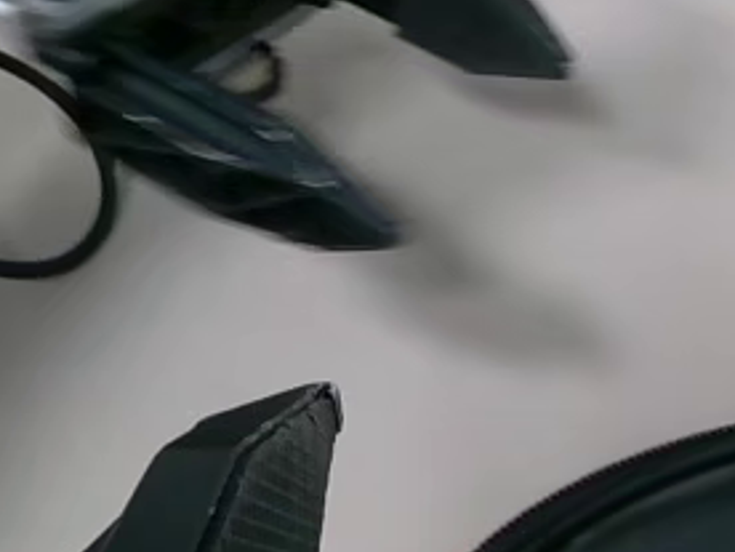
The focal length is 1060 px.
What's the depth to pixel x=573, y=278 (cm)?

Roughly 25.1 cm.

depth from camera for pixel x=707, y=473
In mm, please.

Roughly 196 mm.

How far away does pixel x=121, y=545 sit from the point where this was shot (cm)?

Roughly 7.4 cm.

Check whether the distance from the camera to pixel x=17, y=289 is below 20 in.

Yes.

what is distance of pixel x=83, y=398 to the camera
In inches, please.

Roughly 10.4 in.

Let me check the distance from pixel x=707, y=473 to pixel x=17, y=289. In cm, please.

Roughly 19.3 cm.

